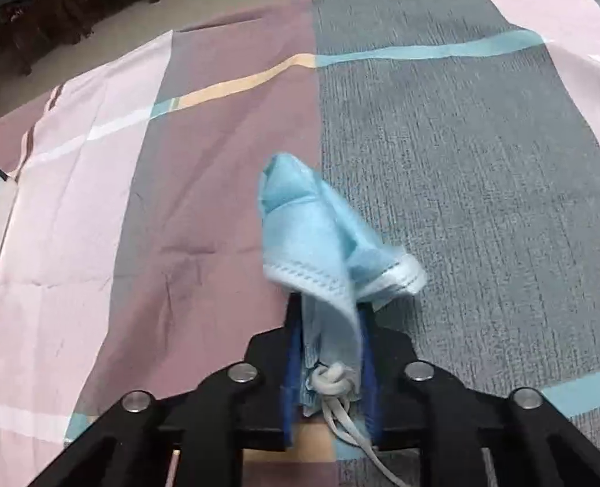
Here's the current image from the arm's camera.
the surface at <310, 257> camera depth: 0.09 m.
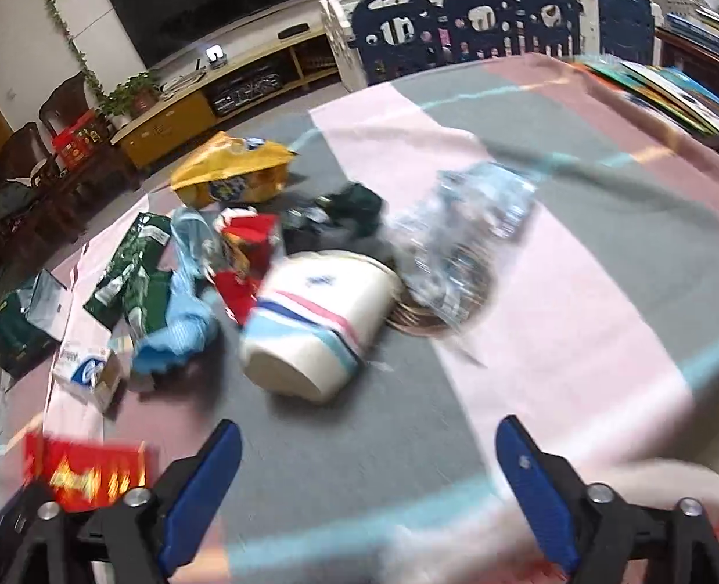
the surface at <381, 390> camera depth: 0.19 m.
